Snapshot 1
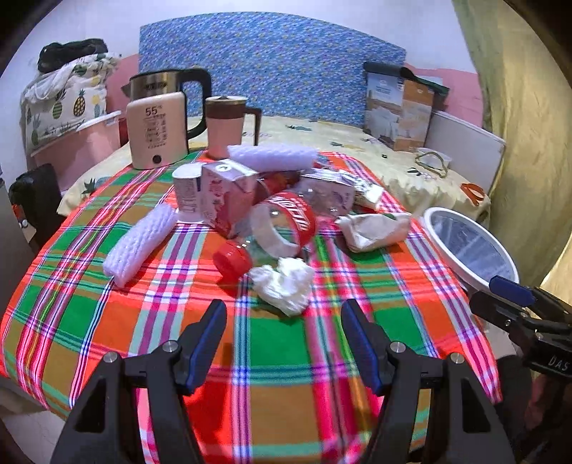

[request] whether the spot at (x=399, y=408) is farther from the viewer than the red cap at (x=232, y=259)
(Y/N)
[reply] N
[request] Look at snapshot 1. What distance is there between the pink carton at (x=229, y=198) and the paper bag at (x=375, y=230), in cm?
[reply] 15
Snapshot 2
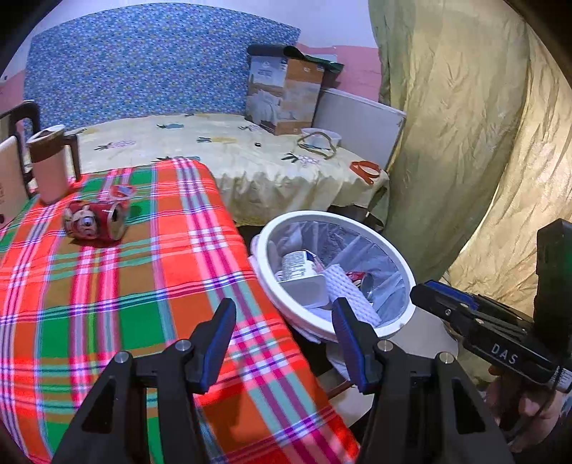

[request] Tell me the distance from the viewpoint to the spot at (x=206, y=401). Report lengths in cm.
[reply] 13
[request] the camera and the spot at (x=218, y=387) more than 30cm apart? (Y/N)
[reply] N
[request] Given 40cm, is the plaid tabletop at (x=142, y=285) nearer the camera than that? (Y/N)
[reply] Y
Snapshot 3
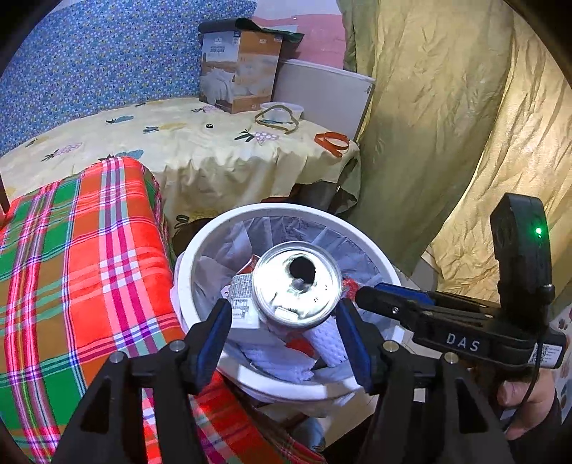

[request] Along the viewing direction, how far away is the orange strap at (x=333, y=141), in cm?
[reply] 81
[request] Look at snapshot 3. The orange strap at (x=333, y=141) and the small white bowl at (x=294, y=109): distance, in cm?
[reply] 37
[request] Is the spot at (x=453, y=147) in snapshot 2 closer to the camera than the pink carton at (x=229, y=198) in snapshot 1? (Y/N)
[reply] N
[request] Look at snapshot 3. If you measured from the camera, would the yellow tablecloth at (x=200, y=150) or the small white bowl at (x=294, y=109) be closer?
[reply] yellow tablecloth
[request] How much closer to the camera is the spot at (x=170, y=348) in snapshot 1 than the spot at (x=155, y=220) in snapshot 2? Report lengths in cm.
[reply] 20
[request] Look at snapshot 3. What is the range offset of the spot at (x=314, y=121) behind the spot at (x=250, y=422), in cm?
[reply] 93
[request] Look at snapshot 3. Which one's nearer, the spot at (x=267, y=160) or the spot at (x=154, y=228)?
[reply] spot at (x=154, y=228)
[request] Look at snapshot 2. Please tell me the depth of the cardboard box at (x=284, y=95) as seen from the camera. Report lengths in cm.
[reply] 102
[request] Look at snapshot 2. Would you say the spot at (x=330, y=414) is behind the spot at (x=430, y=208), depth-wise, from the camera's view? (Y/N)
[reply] N
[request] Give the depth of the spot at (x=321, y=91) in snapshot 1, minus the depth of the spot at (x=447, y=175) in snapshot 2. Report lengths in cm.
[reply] 53
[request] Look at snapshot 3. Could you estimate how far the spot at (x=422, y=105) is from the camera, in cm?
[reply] 60
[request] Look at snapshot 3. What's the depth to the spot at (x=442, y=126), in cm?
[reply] 58
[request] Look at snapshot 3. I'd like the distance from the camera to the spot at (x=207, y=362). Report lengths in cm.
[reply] 8
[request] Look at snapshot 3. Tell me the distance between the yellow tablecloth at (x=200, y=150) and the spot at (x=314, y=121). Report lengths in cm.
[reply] 76
